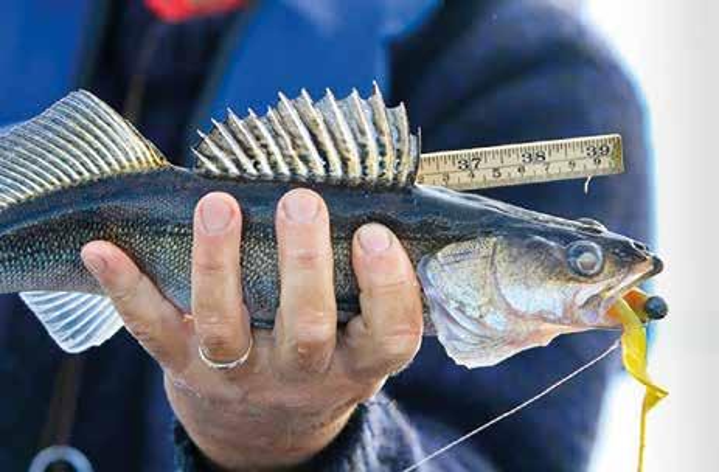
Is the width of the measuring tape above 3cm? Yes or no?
No
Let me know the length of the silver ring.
1.8cm
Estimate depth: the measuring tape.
61.1cm
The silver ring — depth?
55.4cm
